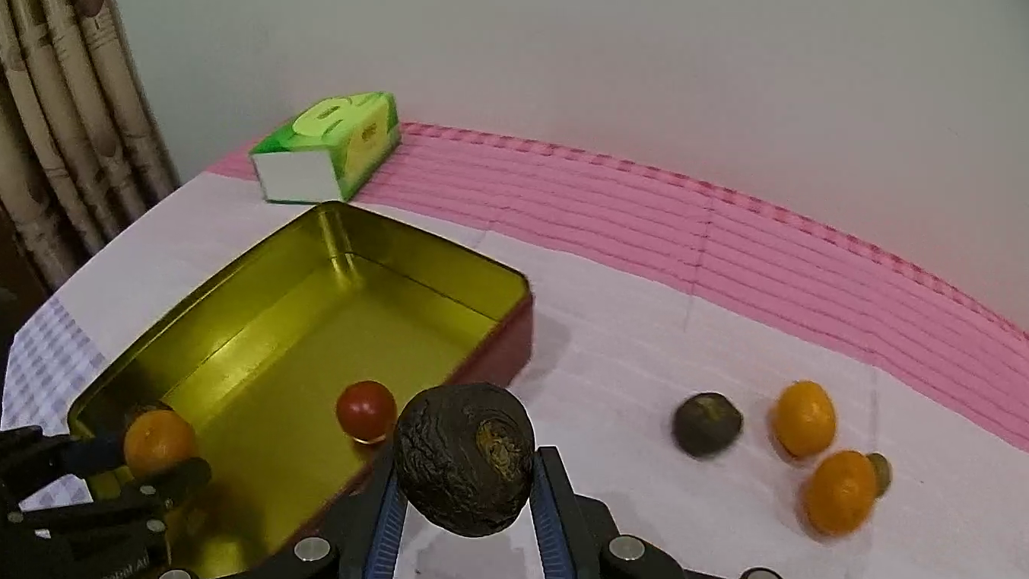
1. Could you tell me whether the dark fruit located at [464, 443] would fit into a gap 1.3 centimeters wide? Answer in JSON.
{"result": false}
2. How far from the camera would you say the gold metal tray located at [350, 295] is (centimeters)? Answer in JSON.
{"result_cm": 31.3}
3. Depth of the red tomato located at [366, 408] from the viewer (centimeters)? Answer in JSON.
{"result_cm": 21.9}
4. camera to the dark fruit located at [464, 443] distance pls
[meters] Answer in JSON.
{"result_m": 0.103}
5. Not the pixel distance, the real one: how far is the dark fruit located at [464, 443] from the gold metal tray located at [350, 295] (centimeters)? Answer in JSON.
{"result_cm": 23.0}
